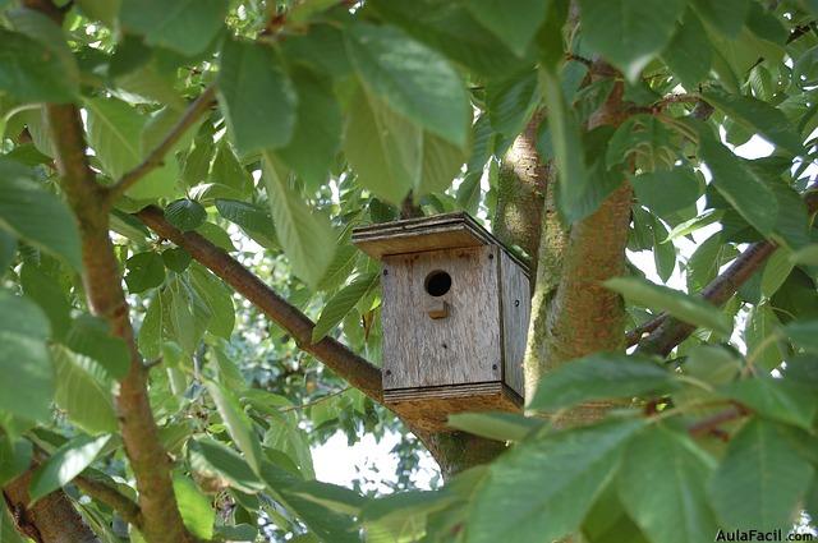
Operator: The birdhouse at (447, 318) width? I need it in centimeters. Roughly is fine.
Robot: 18 cm.
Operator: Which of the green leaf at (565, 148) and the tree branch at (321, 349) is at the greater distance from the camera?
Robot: The tree branch.
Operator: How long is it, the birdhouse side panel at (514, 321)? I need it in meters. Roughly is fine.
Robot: 0.17 m.
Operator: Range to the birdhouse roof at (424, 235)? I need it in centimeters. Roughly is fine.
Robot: 227 cm.
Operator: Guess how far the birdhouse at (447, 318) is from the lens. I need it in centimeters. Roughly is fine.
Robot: 232 cm.
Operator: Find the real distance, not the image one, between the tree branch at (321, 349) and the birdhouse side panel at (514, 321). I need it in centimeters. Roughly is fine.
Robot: 26 cm.
